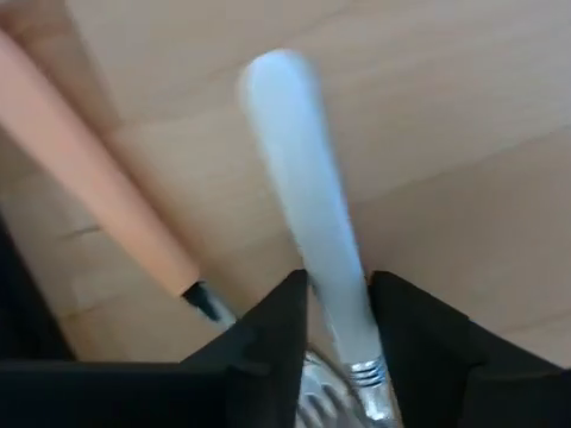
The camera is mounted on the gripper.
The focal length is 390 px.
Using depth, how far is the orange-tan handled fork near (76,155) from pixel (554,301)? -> About 14.8 centimetres apart.
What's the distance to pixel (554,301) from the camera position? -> Somewhere near 10.6 centimetres.
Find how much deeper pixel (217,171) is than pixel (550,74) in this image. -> The gap is 2.6 centimetres.
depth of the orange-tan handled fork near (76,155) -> Estimated at 12.0 centimetres.
